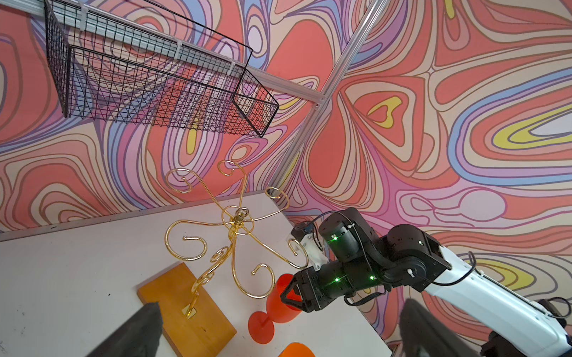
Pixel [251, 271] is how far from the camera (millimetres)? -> 719 millimetres.
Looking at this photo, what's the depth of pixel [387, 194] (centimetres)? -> 80.5 centimetres.
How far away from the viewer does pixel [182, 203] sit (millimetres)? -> 790 millimetres.
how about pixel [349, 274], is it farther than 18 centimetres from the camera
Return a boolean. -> True
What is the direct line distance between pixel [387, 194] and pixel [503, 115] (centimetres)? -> 34.0 centimetres.
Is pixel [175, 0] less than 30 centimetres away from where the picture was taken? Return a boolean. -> False
